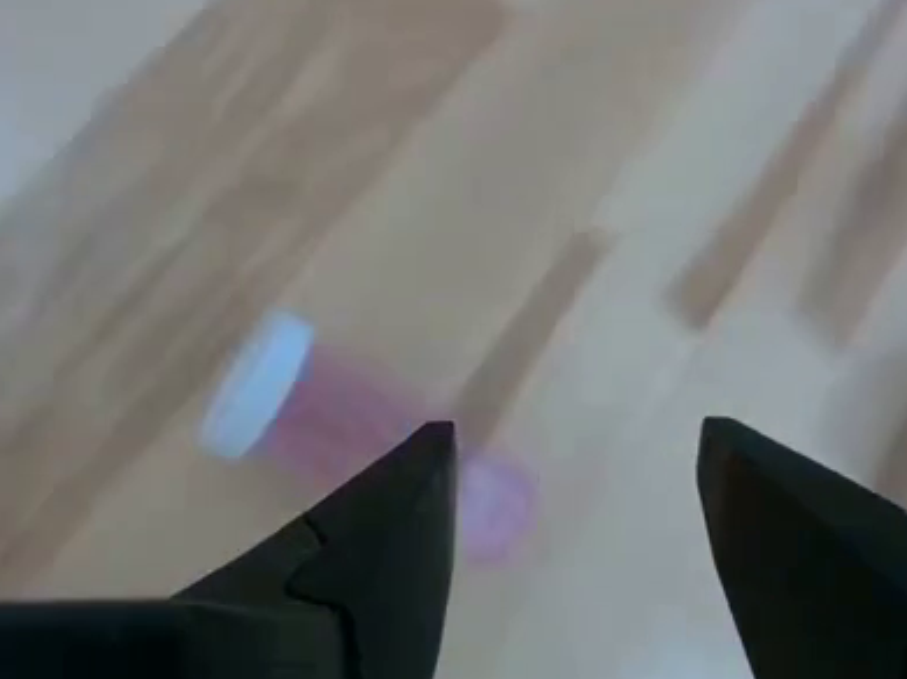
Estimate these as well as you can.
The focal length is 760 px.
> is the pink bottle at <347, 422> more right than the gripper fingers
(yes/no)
no
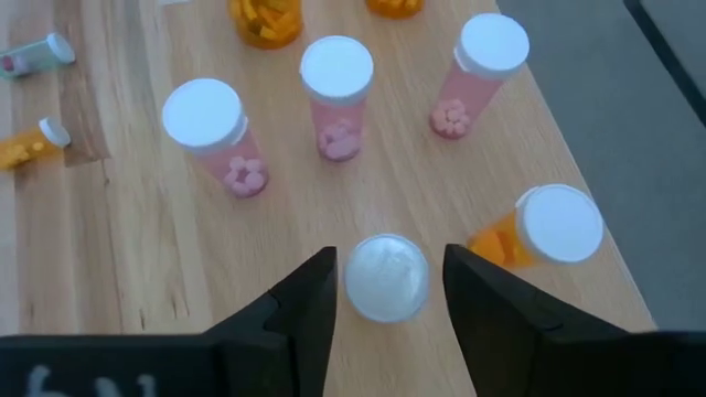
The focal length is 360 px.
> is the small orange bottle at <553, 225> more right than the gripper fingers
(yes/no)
yes
